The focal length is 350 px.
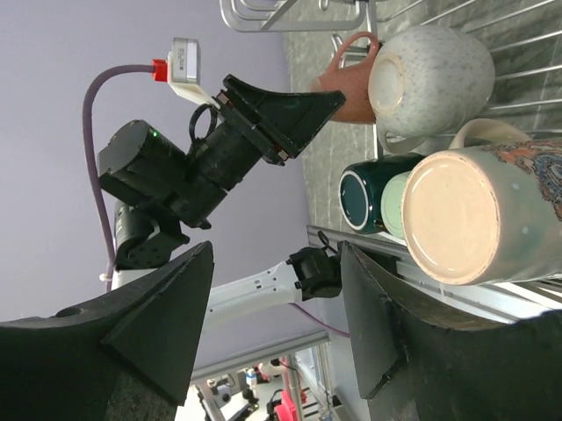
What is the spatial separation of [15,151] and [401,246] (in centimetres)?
80.3

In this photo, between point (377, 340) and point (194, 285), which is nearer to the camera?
point (377, 340)

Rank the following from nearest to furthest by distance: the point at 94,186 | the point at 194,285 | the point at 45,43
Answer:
1. the point at 194,285
2. the point at 94,186
3. the point at 45,43

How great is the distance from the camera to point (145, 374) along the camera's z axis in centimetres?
8.0

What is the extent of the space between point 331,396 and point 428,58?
0.995 m

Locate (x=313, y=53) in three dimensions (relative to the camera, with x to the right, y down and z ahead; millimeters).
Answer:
(54, -327, 722)

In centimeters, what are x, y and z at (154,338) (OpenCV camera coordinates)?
(-3.3, 3.2, 8.6)

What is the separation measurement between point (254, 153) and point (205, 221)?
9.1 centimetres

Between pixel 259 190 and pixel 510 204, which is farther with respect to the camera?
pixel 259 190

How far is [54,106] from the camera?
0.748 metres

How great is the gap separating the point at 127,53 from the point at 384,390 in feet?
2.975

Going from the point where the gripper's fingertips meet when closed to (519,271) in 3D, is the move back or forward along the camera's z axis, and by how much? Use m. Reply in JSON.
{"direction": "forward", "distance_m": 0.025}

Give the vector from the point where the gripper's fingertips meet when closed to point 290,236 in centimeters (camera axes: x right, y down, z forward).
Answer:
(1.1, 5.5, 77.8)

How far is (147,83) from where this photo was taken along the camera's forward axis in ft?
2.639

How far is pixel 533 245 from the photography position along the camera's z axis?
164mm

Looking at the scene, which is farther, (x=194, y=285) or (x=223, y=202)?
(x=223, y=202)

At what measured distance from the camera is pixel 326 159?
758mm

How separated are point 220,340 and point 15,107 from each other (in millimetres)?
702

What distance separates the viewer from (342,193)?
0.418 meters

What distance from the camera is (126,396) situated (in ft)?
0.240

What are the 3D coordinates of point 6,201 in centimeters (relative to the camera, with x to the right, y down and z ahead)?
(-59.7, -1.6, 72.4)

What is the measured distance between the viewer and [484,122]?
0.268 meters

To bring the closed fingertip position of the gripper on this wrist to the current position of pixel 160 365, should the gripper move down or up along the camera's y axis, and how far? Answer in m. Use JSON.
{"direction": "down", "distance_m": 0.023}

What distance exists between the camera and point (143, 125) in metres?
0.302

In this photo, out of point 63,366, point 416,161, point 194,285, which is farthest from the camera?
point 416,161

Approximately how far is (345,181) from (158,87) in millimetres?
608

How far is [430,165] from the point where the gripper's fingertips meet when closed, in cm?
10.7
